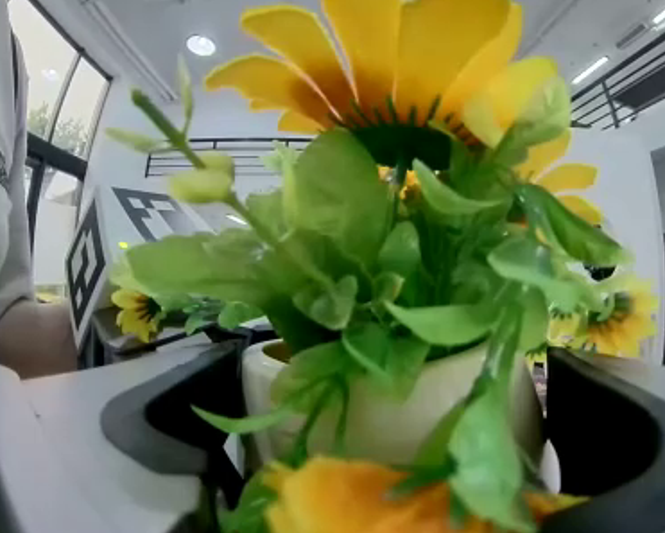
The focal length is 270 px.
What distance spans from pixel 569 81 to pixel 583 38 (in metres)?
1.56

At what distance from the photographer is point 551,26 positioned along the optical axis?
2997 mm

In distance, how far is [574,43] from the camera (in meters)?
3.17

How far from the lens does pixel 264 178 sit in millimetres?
5075

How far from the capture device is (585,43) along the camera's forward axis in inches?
119.45

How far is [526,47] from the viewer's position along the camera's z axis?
377.4cm

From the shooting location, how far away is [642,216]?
43.66 inches

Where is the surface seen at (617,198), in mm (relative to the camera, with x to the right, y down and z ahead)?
(2121, -424, 1296)

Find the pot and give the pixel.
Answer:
[395,410]

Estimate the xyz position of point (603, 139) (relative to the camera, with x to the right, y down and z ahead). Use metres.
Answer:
(2.119, -0.939, 1.310)

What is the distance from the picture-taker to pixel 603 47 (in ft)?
9.48

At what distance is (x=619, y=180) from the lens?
49.24 inches
